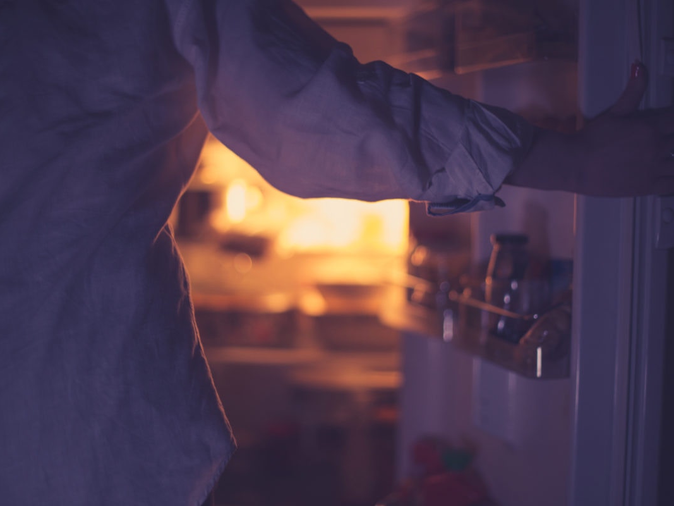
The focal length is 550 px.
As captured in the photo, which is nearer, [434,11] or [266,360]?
[434,11]

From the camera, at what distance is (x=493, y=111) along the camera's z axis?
1.83 feet

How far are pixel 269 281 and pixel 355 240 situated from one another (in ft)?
1.58

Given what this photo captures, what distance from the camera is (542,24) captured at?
77cm

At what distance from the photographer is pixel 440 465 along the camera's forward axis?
3.86ft

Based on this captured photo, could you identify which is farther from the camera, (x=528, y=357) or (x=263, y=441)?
(x=263, y=441)

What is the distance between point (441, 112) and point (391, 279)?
34.4 inches

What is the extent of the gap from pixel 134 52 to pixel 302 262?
2208 millimetres

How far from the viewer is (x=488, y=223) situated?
1056 millimetres

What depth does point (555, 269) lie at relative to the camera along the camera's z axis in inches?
33.3

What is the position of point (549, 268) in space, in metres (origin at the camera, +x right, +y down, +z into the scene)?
(0.33, 0.02, 0.86)

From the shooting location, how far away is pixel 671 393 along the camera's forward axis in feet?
2.29

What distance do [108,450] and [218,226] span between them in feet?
7.40

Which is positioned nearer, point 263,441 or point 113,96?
point 113,96

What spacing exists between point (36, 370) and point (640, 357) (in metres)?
0.65

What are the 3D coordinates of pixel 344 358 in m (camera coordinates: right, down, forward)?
(0.03, 0.47, 2.44)

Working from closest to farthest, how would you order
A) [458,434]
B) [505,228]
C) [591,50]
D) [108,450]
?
[108,450]
[591,50]
[505,228]
[458,434]

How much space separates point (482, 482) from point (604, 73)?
0.81m

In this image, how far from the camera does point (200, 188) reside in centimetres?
274

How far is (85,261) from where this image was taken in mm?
535

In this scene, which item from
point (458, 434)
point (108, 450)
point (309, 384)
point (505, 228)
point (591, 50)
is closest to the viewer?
point (108, 450)

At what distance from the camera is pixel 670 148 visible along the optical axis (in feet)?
1.84

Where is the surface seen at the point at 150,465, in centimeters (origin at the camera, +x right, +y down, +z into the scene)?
(-18, 21, 55)
